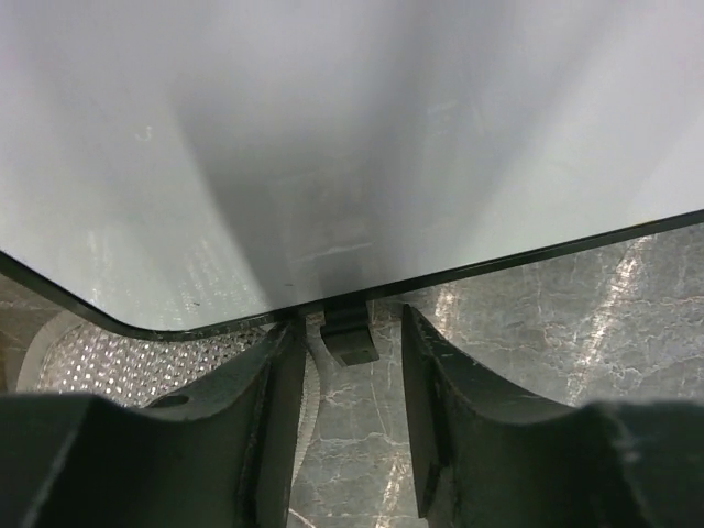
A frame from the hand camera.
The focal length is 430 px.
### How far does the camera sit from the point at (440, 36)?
8.4 cm.

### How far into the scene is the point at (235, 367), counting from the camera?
9.4 cm.

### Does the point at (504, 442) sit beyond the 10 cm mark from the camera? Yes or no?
No.

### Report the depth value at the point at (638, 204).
12.4 cm.

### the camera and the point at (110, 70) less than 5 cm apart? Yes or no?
No.

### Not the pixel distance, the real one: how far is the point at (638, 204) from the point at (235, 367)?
11.9 cm.

